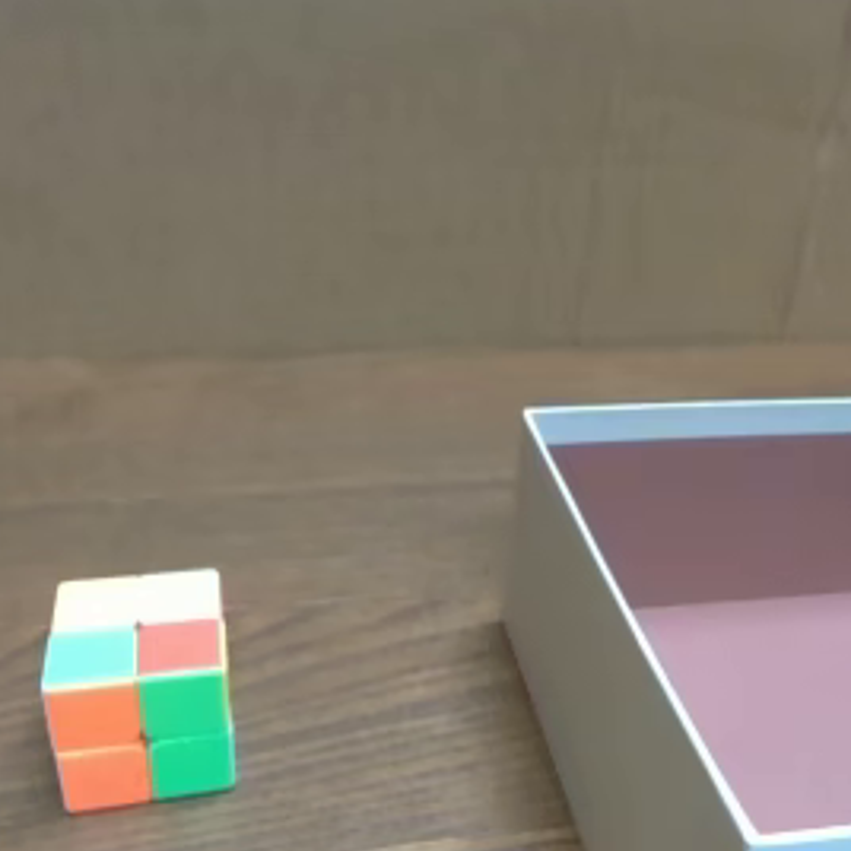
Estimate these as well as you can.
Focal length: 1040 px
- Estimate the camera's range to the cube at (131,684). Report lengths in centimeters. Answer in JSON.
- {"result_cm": 28.4}
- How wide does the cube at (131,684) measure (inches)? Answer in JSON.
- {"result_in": 1.9}
